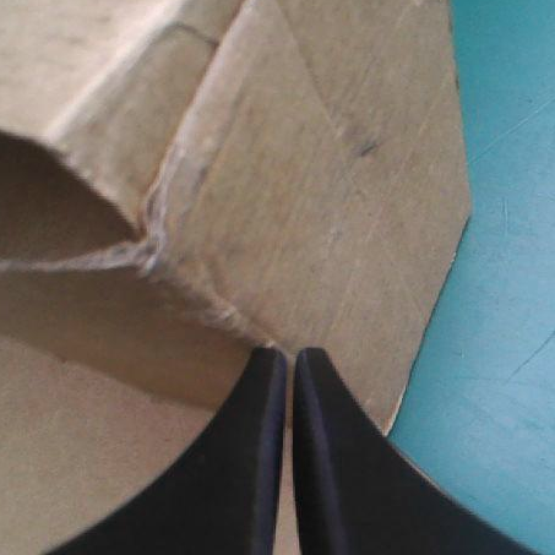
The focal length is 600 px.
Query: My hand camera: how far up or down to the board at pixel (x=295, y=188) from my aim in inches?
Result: up: 1.6
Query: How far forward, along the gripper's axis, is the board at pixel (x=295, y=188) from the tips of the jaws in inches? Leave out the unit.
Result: 0.4
